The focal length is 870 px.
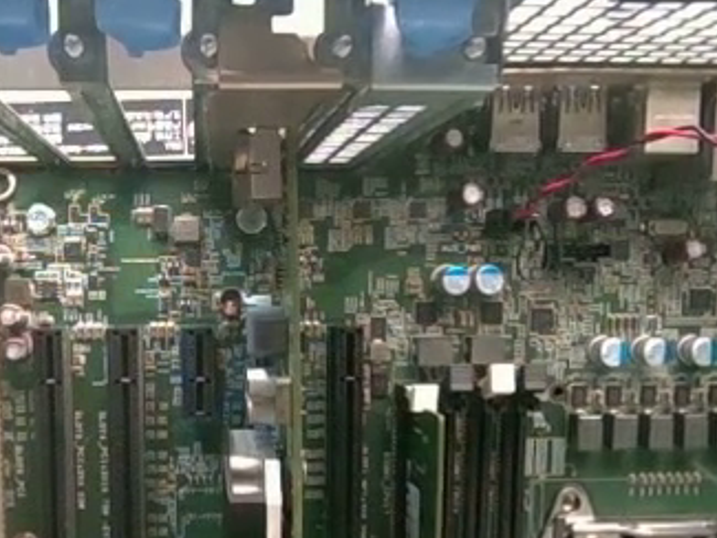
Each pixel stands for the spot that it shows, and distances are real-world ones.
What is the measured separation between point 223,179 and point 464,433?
9.8cm

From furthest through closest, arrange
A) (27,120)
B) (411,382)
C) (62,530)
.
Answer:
1. (411,382)
2. (62,530)
3. (27,120)

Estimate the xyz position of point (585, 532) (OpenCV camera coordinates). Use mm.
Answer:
(65, 77, 257)

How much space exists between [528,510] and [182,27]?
0.592ft

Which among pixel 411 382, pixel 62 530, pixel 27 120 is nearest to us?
pixel 27 120

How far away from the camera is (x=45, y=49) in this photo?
0.13 m

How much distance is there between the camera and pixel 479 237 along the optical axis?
255mm

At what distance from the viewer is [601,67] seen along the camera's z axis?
225mm

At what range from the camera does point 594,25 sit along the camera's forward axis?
0.616ft

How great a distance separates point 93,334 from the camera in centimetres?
23.5

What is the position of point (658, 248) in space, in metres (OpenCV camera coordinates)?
(0.084, -0.005, 0.263)

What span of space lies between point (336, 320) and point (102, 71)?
0.420 ft

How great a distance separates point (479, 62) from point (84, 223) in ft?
0.44

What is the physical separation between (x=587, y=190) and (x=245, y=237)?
0.10 m

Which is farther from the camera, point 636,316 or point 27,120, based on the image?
point 636,316

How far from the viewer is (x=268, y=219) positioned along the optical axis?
9.61 inches

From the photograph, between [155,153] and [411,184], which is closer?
[155,153]

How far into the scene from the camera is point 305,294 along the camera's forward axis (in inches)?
9.70

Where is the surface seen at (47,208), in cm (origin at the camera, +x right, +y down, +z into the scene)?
(-8.5, -1.7, 23.2)

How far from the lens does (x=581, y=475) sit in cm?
26.0

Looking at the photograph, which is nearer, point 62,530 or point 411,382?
point 62,530

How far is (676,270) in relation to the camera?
0.27 m
